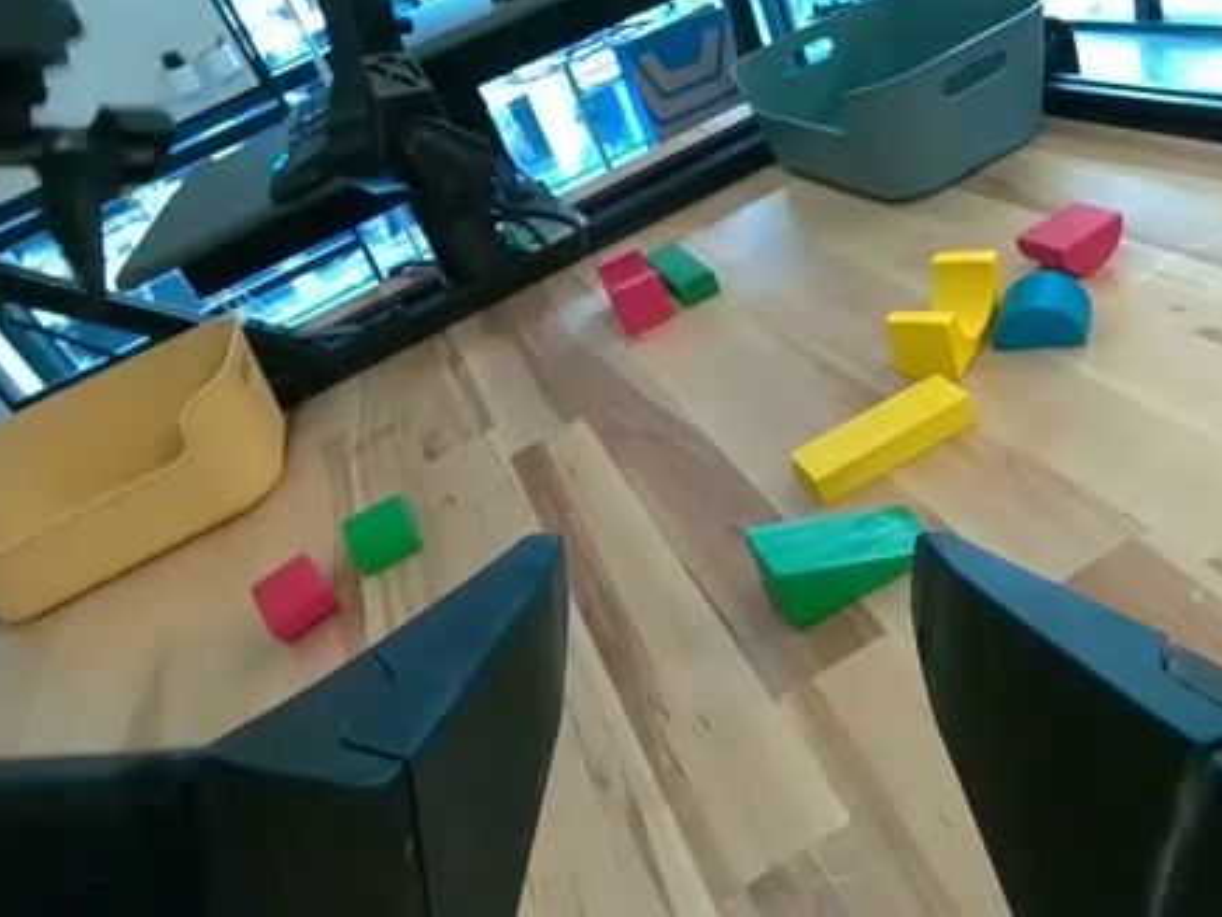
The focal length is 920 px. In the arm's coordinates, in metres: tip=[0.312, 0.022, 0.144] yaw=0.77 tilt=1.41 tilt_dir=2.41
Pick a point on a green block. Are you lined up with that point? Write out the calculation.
Green block: pixel (831, 556)
Spot straight below the gripper: below the image
Gap right in the image ≈ -0.005 m
Gap up in the image ≈ 0.158 m
Image right, in the arm's axes = (cos(yaw), sin(yaw)) = (cos(0.77), sin(0.77)) = (0.718, 0.696)
Image up, in the arm's axes = (-sin(yaw), cos(yaw)) = (-0.696, 0.718)
Move = gap right × image right + gap up × image up = -0.005 × (0.718, 0.696) + 0.158 × (-0.696, 0.718) = (-0.114, 0.110) m
Target = tip + move = (0.312, 0.022) + (-0.114, 0.110) = (0.198, 0.132) m
Distance to move = √((-0.114)² + 0.110²) = 0.158 m
Lined up (within 0.02 m)? 0.158 ≥ 0.02, so no
